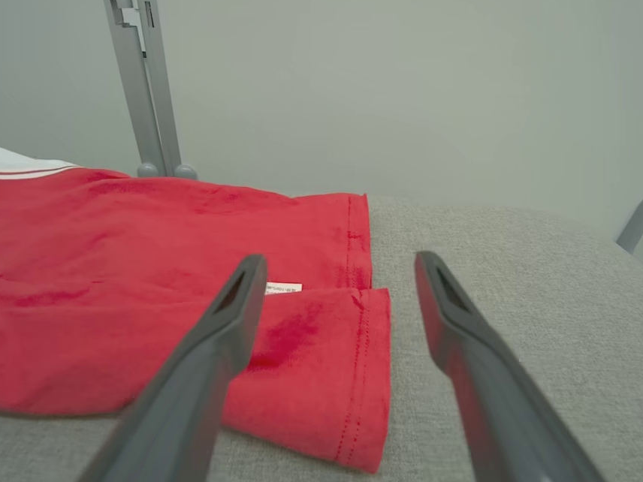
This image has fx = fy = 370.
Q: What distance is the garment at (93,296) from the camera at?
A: It's 20.3 centimetres away.
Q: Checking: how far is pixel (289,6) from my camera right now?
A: Its depth is about 54.2 centimetres.
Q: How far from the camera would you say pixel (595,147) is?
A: 66.2 centimetres from the camera.
